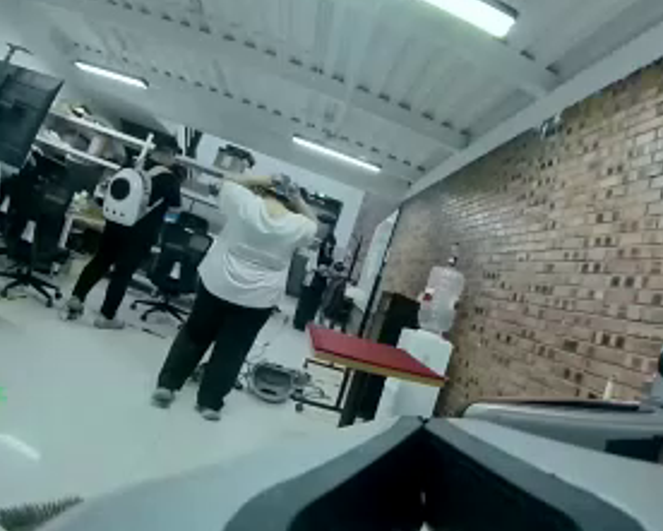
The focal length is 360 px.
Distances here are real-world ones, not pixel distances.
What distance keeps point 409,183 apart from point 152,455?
15.125 feet

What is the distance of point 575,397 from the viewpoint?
1182mm

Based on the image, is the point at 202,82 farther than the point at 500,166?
Yes

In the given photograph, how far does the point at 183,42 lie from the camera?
3.221 m

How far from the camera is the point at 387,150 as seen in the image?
4.768 metres

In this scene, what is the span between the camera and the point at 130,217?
2.690 metres

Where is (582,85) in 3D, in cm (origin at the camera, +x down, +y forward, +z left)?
(-105.4, 160.8, -140.8)

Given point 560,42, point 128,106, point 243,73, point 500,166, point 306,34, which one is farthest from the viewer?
point 128,106

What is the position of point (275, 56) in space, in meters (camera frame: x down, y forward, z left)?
(-2.036, 3.303, 0.624)

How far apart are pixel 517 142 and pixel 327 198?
3.520 m

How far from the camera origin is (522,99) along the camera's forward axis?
2.490 metres

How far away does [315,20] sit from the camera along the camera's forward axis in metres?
2.568

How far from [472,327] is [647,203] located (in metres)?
1.369

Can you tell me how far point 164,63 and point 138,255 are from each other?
116.53 inches

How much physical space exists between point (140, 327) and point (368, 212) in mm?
3559

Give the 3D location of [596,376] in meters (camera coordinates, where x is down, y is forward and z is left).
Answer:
(0.444, 1.108, -0.981)

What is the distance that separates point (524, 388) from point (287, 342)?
3319 millimetres

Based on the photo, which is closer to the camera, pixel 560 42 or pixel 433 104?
pixel 560 42

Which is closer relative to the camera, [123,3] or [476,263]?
[476,263]

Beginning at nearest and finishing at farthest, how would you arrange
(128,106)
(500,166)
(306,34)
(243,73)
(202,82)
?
(500,166), (306,34), (243,73), (202,82), (128,106)

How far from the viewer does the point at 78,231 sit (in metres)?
4.395

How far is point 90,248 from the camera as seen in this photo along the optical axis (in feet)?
14.580

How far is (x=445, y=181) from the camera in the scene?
144.28 inches
